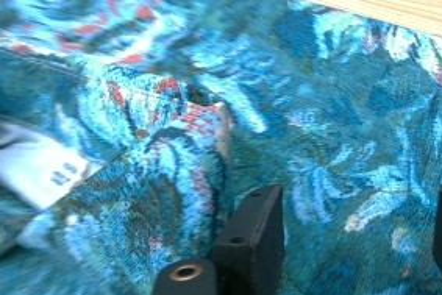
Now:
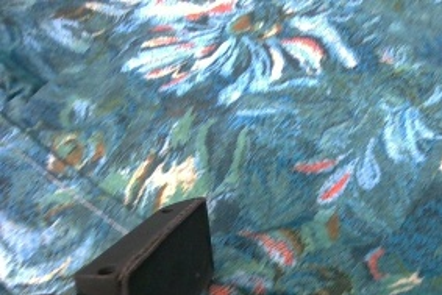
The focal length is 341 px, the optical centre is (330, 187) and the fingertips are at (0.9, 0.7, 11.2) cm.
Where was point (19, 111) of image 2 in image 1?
out of view
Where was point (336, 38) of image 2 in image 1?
[246, 102]
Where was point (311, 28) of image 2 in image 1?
[221, 91]
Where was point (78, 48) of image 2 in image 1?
out of view
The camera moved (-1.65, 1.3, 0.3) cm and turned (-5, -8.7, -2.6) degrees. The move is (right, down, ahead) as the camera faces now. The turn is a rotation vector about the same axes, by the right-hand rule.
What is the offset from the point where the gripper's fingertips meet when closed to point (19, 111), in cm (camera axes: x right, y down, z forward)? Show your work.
Same point in image 1: out of view, so can't triangulate
Depth by eye ≈ 16.1 cm
Right of the camera = (x − centre x) × depth ÷ focal length = (19 − 330) × 16.1 ÷ 341 = -14.7 cm
Down from the camera = (y − centre y) × depth ÷ focal length = (111 − 187) × 16.1 ÷ 341 = -3.6 cm
Offset = (right, down, depth) − fingertips = (-14.7, -3.6, 16.1) − (0.9, 0.7, 11.2) = (-15.6, -4.3, 4.9) cm
If I closed now, would that point be between the fingertips? no
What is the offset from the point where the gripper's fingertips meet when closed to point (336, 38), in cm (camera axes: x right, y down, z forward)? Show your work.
Same point in image 1: (246, 102)
Lens distortion: small
Corrected for the turn = (246, 102) rotated by (5, 8.7, 2.6) degrees = (302, 70)
Disparity in x = 302 − 336 = -34 px
Pixels from centre = 302 − 330 = -28 px
Depth = (focal length × move right − pixels from centre × move ahead) ÷ disparity = (341 × (-1.65) − (-28) × 0.3) ÷ (-34) = (-562.65 − (-8.4)) ÷ (-34) = -554.25 ÷ (-34) = 16.3 cm
Right of the camera = (x − centre x) × depth ÷ focal length = (336 − 330) × 16.3 ÷ 341 = 0.3 cm
Down from the camera = (y − centre y) × depth ÷ focal length = (38 − 187) × 16.3 ÷ 341 = -7.1 cm
Offset = (right, down, depth) − fingertips = (0.3, -7.1, 16.3) − (0.9, 0.7, 11.2) = (-0.6, -7.8, 5.1) cm
If I closed now, would that point be between the fingertips? no
